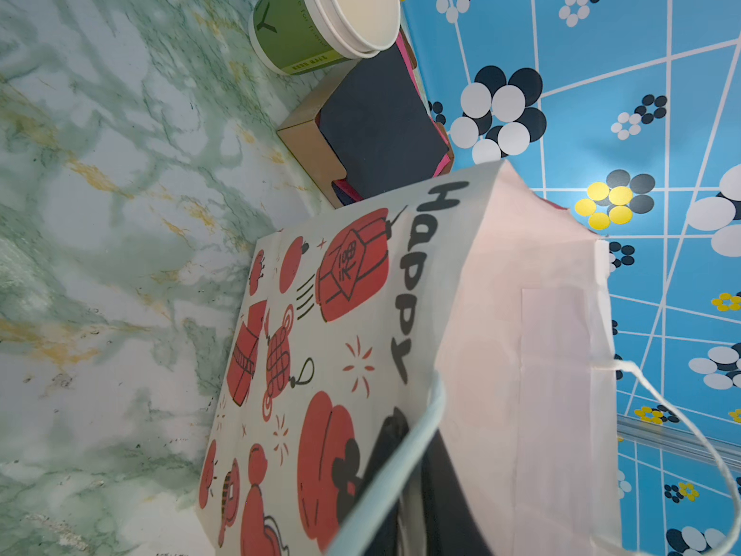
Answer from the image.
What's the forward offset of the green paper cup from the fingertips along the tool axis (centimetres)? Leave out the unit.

23.9

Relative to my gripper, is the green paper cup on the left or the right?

left

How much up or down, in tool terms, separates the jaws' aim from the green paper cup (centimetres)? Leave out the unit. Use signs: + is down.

-12.4

